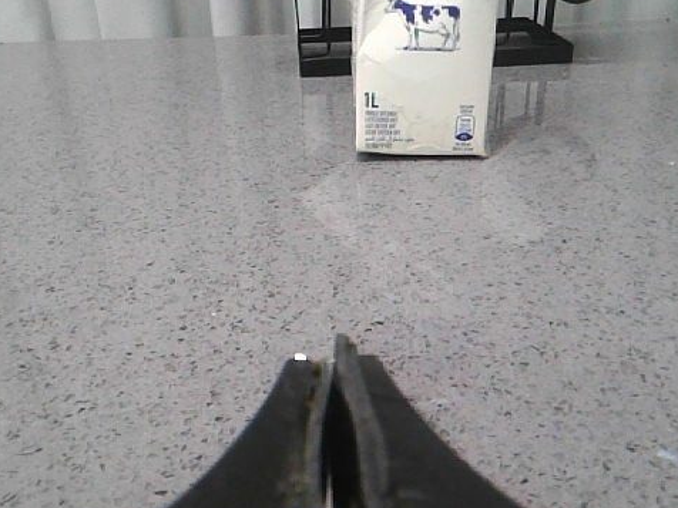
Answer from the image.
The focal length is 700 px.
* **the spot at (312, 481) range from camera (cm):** 7.5
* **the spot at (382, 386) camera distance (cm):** 10.0
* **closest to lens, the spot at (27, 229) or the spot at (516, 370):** spot at (516, 370)
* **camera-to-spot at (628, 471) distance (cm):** 19.2
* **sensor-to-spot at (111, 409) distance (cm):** 21.9
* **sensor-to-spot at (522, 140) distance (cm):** 42.1
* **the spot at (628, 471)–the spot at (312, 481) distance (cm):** 14.6
